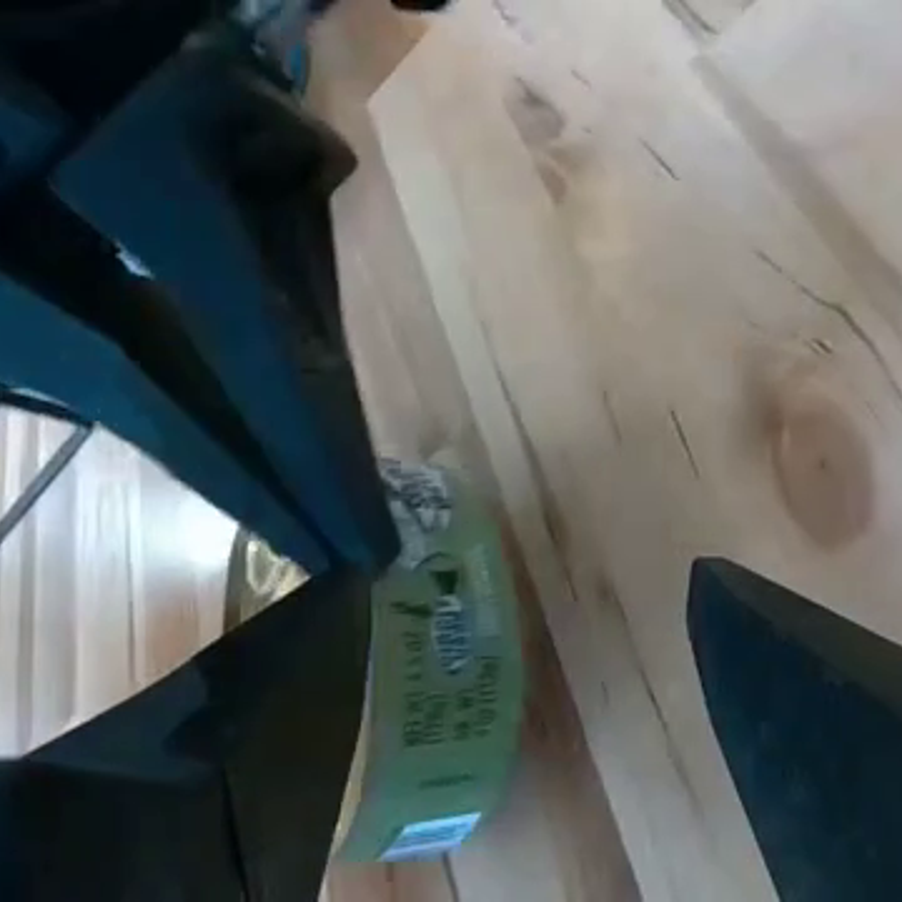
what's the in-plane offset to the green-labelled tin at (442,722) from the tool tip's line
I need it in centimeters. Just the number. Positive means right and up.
-1.4, -3.7

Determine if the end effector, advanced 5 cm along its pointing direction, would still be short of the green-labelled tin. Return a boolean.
false

